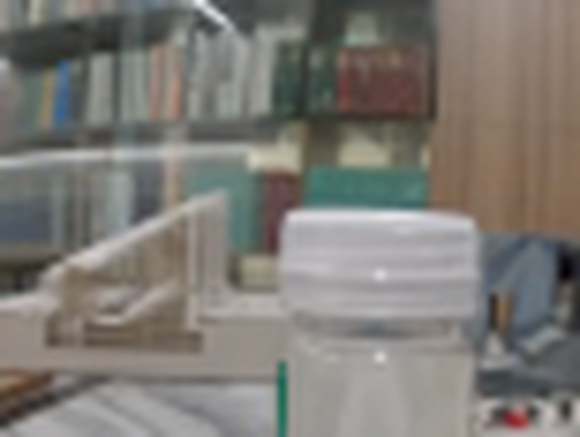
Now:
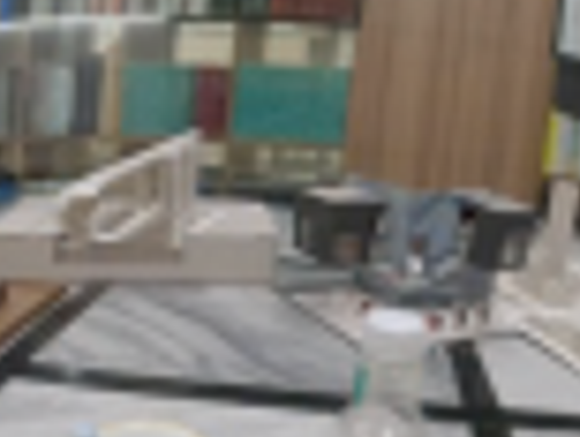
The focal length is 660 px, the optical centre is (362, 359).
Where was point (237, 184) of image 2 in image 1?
hidden
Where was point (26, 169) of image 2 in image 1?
hidden
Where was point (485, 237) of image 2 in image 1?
out of view
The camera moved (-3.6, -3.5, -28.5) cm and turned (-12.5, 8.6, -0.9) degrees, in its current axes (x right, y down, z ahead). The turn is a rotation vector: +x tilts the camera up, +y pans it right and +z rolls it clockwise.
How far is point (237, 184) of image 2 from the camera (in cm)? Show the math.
In image 1: hidden, so can't triangulate
Estimated depth ~ 248.9 cm
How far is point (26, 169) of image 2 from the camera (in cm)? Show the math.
In image 1: hidden, so can't triangulate
Estimated depth ~ 252.0 cm
